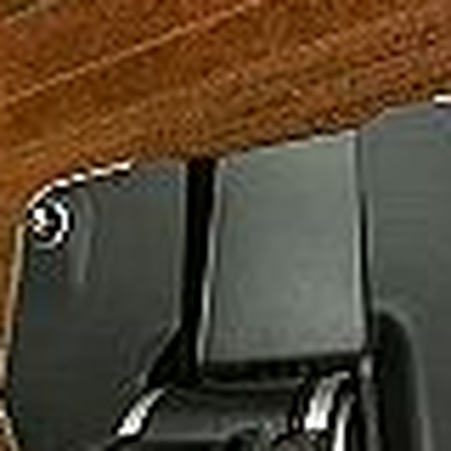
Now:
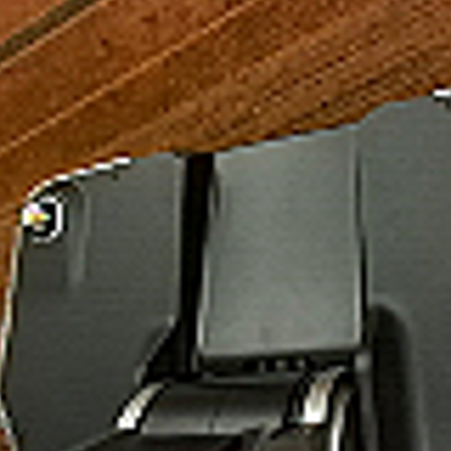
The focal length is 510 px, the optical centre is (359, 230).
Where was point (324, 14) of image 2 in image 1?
[381, 5]
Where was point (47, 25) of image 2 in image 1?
out of view
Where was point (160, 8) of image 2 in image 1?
out of view
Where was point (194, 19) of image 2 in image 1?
out of view
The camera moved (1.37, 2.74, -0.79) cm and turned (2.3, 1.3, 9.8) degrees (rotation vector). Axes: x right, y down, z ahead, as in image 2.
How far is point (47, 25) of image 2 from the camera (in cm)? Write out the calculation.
Match in image 1: out of view, so can't triangulate
Depth ~ 96.4 cm
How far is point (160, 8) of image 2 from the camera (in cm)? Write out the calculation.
Match in image 1: out of view, so can't triangulate
Depth ~ 88.7 cm
